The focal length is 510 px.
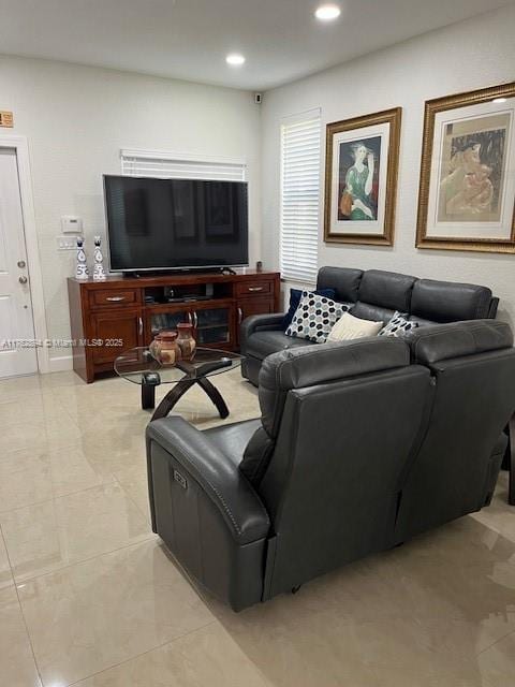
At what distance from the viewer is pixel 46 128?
435cm

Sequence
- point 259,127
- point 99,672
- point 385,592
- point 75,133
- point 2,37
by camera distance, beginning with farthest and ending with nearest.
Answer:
point 259,127
point 75,133
point 2,37
point 385,592
point 99,672

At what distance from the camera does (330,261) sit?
480cm

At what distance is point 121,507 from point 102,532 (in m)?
0.22

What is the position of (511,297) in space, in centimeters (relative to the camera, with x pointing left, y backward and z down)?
(-161, -324, -29)

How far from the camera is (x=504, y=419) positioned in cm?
208

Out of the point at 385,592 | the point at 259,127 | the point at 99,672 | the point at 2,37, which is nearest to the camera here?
the point at 99,672

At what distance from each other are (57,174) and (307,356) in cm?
379

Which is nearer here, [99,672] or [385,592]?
[99,672]

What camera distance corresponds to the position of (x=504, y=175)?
3.20m

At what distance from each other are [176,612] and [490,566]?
4.23 ft

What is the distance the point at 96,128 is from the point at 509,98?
3.33 meters

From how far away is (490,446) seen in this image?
2143mm

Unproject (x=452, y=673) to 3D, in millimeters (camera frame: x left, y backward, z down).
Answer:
(-616, -1616, 1044)

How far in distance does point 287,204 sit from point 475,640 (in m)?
4.33

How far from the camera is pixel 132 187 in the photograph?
448 centimetres

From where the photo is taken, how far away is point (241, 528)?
162 centimetres

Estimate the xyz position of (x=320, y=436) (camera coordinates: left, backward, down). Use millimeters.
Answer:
(-187, -1524, 277)

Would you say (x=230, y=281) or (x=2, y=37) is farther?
(x=230, y=281)

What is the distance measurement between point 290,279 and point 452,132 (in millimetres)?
2255

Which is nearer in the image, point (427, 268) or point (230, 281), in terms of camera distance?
point (427, 268)

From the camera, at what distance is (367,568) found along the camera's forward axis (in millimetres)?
2102

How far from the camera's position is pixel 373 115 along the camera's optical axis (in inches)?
161
